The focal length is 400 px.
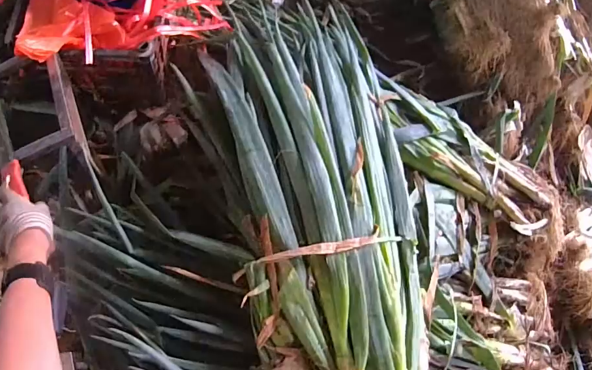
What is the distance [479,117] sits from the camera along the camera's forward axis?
1064mm

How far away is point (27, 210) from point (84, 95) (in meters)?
0.55

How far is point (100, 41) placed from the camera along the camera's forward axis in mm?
693

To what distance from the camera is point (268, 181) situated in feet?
1.96

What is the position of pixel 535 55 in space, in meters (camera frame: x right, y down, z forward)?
(0.708, -0.380, 0.990)

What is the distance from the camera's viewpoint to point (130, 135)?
35.29 inches

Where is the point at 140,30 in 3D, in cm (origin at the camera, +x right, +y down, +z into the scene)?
(-29.5, -29.7, 69.0)

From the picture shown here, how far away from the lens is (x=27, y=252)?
0.39 m

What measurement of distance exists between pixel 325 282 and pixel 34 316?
38.0 centimetres

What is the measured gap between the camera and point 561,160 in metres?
1.16

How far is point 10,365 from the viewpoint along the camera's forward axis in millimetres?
235

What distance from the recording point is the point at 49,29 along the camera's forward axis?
2.095ft

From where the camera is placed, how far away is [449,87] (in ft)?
3.70

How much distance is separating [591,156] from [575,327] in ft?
2.44

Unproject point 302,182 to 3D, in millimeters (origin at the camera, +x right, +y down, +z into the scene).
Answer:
(9, -3, 604)
